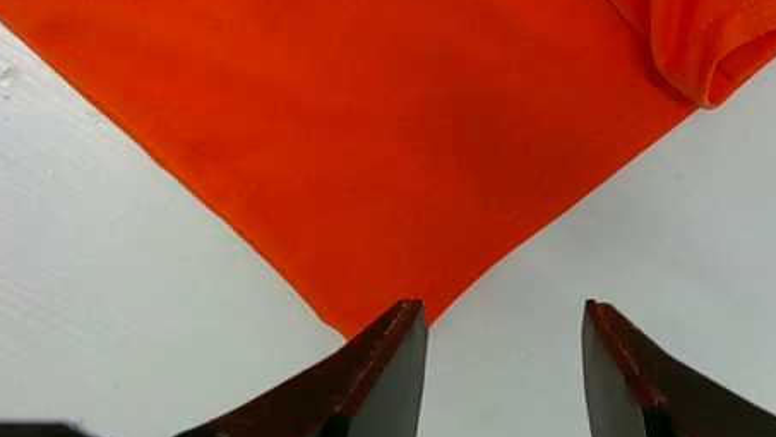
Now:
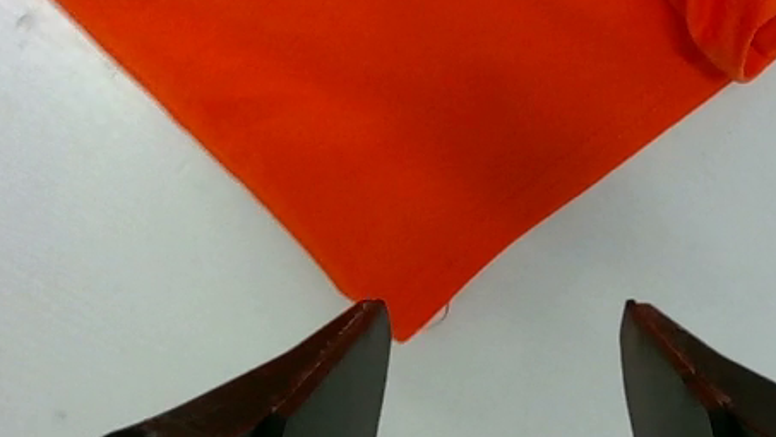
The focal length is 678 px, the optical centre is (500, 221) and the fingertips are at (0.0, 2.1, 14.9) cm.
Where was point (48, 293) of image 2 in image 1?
[42, 332]
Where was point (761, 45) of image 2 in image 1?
[727, 72]
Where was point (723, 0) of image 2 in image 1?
[685, 33]
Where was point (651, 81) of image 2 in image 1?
[624, 107]
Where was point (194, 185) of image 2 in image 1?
[177, 223]
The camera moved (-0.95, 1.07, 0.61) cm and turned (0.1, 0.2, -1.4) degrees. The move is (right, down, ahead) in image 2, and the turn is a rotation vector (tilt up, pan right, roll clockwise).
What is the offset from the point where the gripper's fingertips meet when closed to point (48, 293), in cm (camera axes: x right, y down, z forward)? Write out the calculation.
Match in image 1: (42, 332)
Lens distortion: small
Without the rotation = (42, 332) rotated by (-0.1, -0.2, 1.4) degrees = (36, 322)
Disparity in y = 322 − 293 = 29 px
Pixels from centre = 322 − 221 = 101 px
Depth = (focal length × move down − pixels from centre × move ahead) / disparity = (678 × 1.07 − 101 × 0.61) / 29 = (725.46 − 61.61) / 29 = 663.85 / 29 = 22.9 cm
Right of the camera ≈ -15.5 cm
Down from the camera ≈ 2.5 cm
Offset = (right, down, depth) − fingertips = (-15.5, 2.5, 22.9) − (0.0, 2.1, 14.9) = (-15.5, 0.4, 8.0) cm
Is that point where the fingertips would close? no
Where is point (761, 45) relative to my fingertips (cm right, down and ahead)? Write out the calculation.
Match in image 1: (727, 72)
Lens distortion: small
Without the rotation = (727, 72) rotated by (-0.1, -0.2, 1.4) degrees = (728, 79)
Disparity in y = 79 − 45 = 34 px
Pixels from centre = 79 − 221 = -142 px
Depth = (focal length × move down − pixels from centre × move ahead) / disparity = (678 × 1.07 − (-142) × 0.61) / 34 = (725.46 − (-86.62)) / 34 = 812.08 / 34 = 23.9 cm
Right of the camera = (x − centre x) × depth / focal length = (761 − 500) × 23.9 / 678 = 9.2 cm
Down from the camera = (y − centre y) × depth / focal length = (45 − 221) × 23.9 / 678 = -6.2 cm
Offset = (right, down, depth) − fingertips = (9.2, -6.2, 23.9) − (0.0, 2.1, 14.9) = (9.2, -8.3, 9.0) cm
Is that point where the fingertips would close? no
